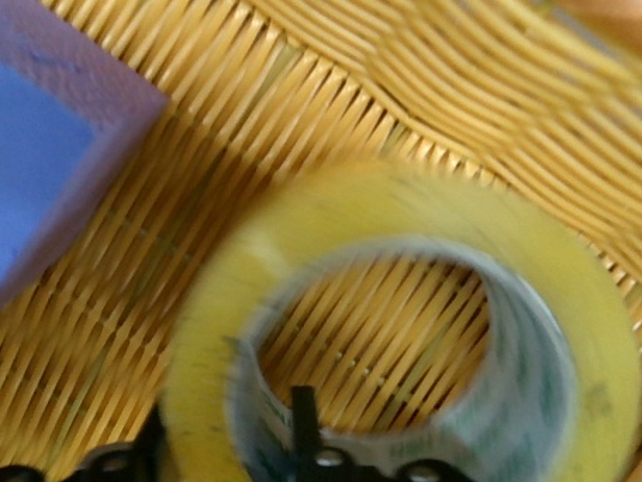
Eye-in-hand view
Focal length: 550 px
- Euclidean the spot at pixel (506, 210)–the spot at pixel (408, 329) (centimeters): 7.2
- range to the tape at (411, 341) (centimeters): 18.0
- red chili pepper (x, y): Not in view
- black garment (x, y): Not in frame
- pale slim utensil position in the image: No pale slim utensil in this image
